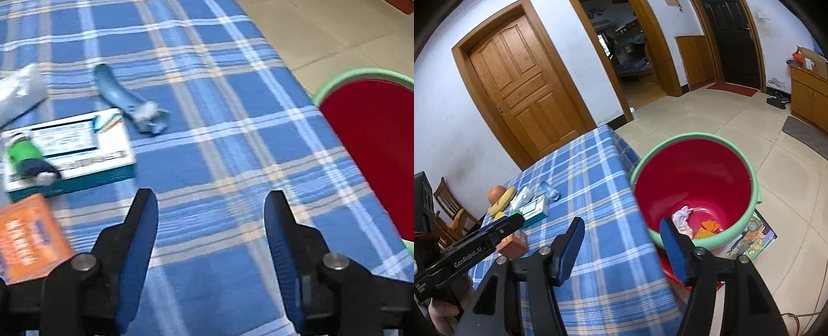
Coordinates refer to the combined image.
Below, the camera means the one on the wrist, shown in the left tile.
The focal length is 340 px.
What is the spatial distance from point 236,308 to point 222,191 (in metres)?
0.08

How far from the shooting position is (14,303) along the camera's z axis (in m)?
0.07

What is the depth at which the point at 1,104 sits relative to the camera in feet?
0.71

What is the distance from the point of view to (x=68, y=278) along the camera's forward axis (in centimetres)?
7.4

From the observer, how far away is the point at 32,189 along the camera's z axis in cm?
19.3

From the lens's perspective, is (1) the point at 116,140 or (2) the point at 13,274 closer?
(2) the point at 13,274

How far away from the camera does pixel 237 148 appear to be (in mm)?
253

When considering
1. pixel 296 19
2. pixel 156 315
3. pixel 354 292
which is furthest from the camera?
pixel 296 19

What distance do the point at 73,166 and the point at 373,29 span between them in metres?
1.89

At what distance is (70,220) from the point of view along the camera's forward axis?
0.660 feet

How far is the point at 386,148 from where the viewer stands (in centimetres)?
44.7

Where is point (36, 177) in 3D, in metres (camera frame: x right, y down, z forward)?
(-0.096, 0.008, 0.174)

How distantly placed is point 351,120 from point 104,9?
0.34m

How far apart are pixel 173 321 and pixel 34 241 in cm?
8.6

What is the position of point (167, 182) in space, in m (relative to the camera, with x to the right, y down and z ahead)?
(-0.027, 0.010, 0.229)

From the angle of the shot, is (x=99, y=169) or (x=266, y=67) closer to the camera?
(x=99, y=169)

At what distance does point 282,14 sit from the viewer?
1.51m
